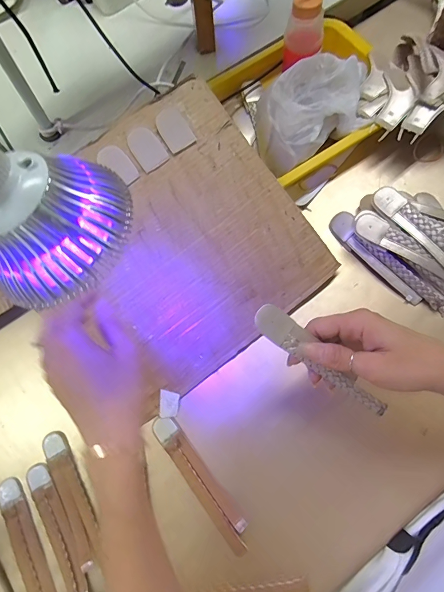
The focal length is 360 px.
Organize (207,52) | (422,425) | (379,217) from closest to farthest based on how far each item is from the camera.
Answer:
(422,425) → (379,217) → (207,52)

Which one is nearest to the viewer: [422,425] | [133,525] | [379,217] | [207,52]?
[133,525]

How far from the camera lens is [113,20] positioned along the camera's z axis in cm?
54.9

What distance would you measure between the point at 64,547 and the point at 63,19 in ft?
2.365

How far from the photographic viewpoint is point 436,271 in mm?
392

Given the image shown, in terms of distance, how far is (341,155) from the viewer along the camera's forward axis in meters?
0.468

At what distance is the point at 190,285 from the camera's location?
0.408 metres

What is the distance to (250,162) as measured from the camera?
416 millimetres

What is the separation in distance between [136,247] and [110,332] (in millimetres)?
134

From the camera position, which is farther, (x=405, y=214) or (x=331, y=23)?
(x=331, y=23)

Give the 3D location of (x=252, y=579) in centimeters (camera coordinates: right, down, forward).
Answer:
(3.2, 29.7, 37.5)

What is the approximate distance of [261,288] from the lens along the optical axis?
16.30 inches

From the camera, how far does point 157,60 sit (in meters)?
0.533

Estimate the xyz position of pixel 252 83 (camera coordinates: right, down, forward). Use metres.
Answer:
(0.043, -0.300, 0.504)

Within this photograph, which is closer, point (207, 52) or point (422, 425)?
point (422, 425)

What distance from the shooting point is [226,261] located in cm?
41.0

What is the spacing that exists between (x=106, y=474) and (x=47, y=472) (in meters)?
0.196

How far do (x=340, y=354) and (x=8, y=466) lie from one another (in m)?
0.377

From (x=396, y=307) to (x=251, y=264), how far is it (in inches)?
6.98

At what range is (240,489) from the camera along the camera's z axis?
1.350 ft

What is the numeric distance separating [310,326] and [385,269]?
0.163 meters

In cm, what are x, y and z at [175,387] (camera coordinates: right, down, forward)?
(-5.3, 10.4, 40.4)

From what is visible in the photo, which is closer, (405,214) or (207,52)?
(405,214)
